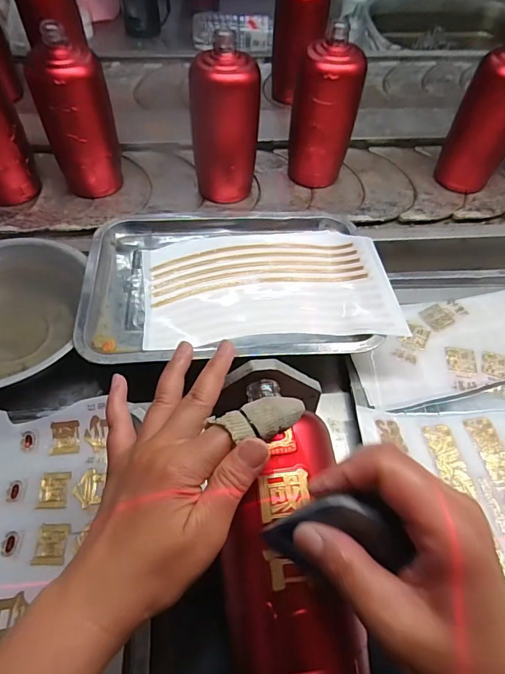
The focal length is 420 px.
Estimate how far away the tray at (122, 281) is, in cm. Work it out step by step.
Endpoints: (76, 312), (396, 298)
Real size ≈ 34.8 cm
Apparent size = √((396 − 76)² + (312 − 298)²) = 320 px
Depth = focal length × real size / apparent size = 420 × 34.8 / 320 = 45.7 cm
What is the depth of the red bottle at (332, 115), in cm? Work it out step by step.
Endpoints: (344, 20), (307, 188)
Real size ≈ 22.5 cm
Apparent size = √((344 − 307)² + (188 − 20)²) = 172 px
Depth = focal length × real size / apparent size = 420 × 22.5 / 172 = 54.9 cm
